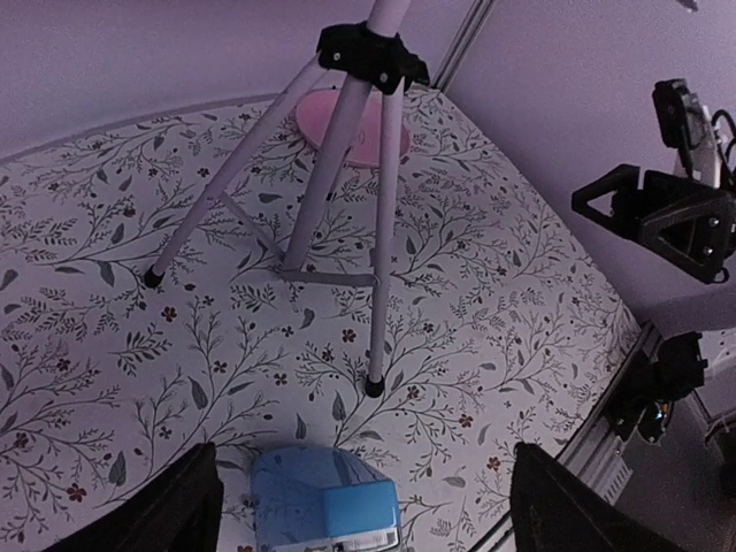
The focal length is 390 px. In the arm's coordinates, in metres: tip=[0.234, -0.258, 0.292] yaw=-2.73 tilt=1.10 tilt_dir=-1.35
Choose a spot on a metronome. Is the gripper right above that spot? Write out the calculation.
Metronome: pixel (326, 507)
Going straight down, the gripper lands at: (266, 494)
Gap right in the picture ≈ 0.013 m
Gap up in the picture ≈ -0.009 m
Picture right, in the arm's axes = (cos(yaw), sin(yaw)) = (cos(-2.73), sin(-2.73)) = (-0.916, -0.400)
Picture up, in the arm's axes = (-sin(yaw), cos(yaw)) = (0.400, -0.916)
Move = gap right × picture right + gap up × picture up = 0.013 × (-0.916, -0.400) + (-0.009) × (0.400, -0.916) = (-0.016, 0.003) m
Goal = tip + move = (0.234, -0.258) + (-0.016, 0.003) = (0.218, -0.255) m
Length of the move = √((-0.016)² + 0.003²) = 0.016 m
Lined up (within 0.02 m)? 0.016 < 0.02, so yes
